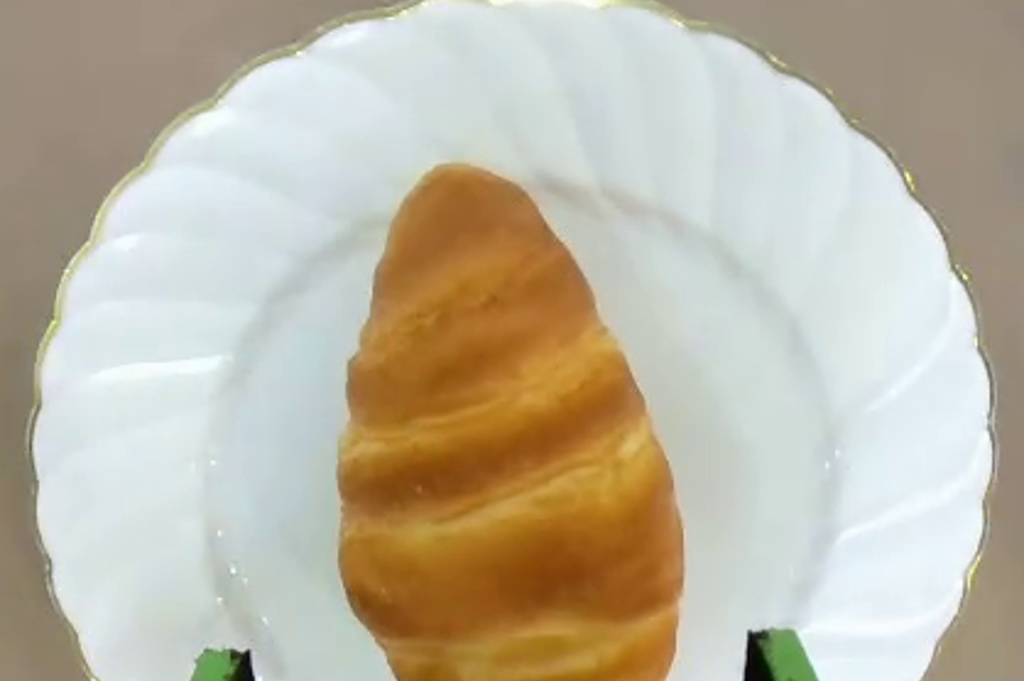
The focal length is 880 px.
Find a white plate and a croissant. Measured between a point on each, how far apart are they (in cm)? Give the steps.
White plate: at (782, 297), depth ≈ 17.9 cm
Croissant: at (510, 530), depth ≈ 15.2 cm
Offset in the image plane ≈ 7.6 cm
Depth offset = 17.9 - 15.2 = 2.7 cm
Total distance = sqrt(offset in the image plane^2 + depth offset^2) = sqrt(7.6^2 + 2.7^2) = 8.1 cm
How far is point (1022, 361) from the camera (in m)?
0.188
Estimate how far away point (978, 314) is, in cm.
18.5
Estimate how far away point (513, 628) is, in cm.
15.4
